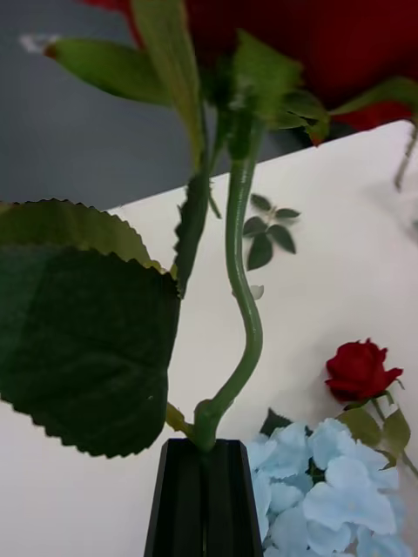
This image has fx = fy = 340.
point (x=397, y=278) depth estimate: 0.580 metres
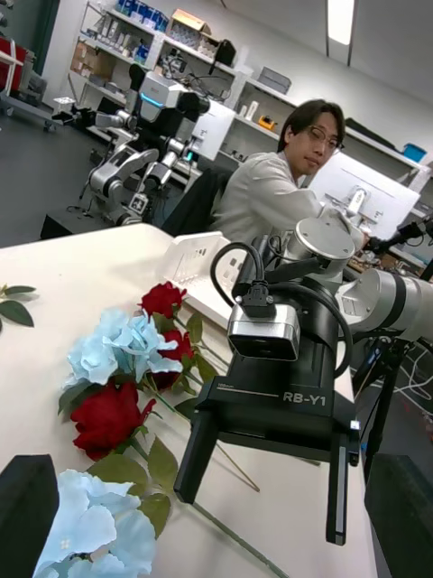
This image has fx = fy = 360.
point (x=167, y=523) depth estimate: 0.350 metres
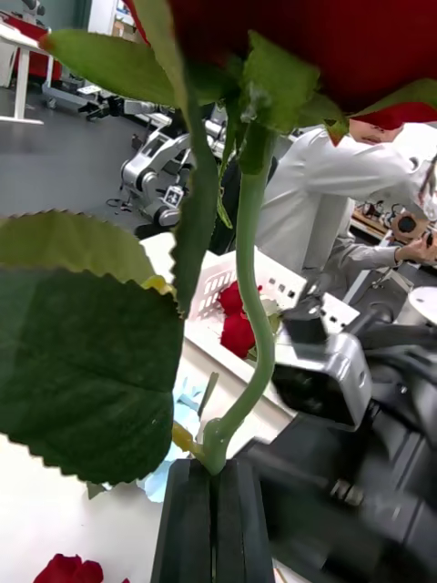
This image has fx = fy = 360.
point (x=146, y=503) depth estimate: 0.377 metres
